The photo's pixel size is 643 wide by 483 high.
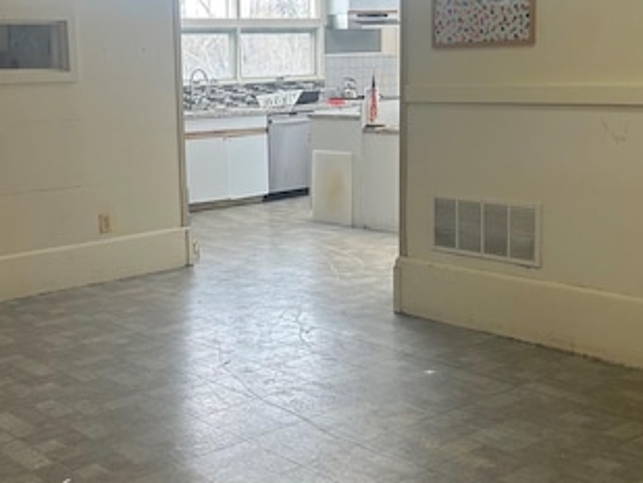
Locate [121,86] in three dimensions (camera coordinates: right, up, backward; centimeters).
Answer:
(-126, 98, -570)

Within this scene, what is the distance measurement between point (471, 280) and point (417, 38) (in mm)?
1255

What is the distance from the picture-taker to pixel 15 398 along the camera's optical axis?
12.2ft

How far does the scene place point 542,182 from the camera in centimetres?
438

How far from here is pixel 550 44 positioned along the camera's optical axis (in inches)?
167

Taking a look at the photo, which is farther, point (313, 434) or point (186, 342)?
point (186, 342)

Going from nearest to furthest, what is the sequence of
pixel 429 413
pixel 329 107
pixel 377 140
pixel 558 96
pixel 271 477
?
pixel 271 477
pixel 429 413
pixel 558 96
pixel 377 140
pixel 329 107

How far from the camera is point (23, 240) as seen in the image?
17.6 ft

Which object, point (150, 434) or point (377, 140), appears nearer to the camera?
point (150, 434)

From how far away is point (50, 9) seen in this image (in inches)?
209

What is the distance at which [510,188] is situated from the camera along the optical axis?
450 centimetres

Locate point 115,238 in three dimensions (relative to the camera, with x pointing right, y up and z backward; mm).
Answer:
(-1307, 20, -5763)

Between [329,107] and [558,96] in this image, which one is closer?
[558,96]

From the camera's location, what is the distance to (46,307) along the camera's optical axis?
511 cm

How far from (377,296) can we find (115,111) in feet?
6.57

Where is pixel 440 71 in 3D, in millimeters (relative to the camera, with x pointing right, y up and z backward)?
(593, 857, -4688)

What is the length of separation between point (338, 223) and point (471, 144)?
9.81 feet

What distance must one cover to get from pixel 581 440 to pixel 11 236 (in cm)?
344

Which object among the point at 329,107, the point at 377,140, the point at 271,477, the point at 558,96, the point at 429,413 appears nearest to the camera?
the point at 271,477

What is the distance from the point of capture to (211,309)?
5.07 m

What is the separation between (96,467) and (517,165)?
2.44 m

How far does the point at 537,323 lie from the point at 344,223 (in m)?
3.21

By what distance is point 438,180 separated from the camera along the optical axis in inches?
189
